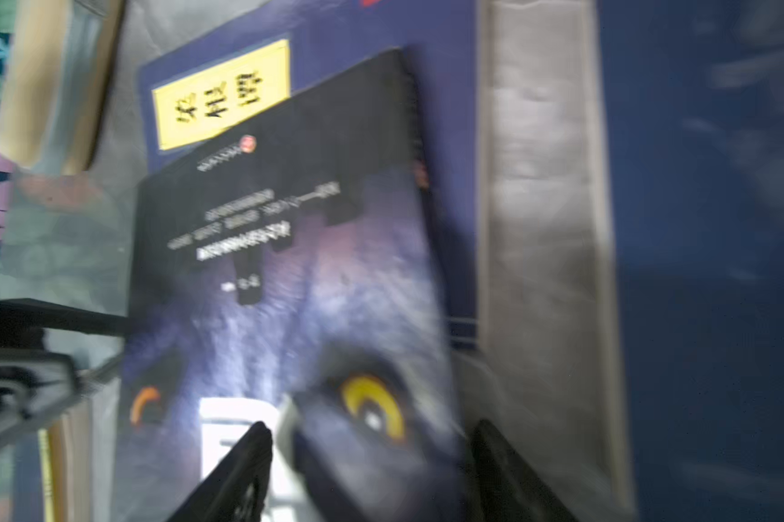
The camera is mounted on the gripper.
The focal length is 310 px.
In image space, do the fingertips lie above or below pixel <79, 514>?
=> Above.
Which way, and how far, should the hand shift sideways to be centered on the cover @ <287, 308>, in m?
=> Left: 0.027 m.
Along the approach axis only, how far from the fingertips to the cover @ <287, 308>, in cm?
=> About 2.5 cm.
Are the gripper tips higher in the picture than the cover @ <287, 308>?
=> No.
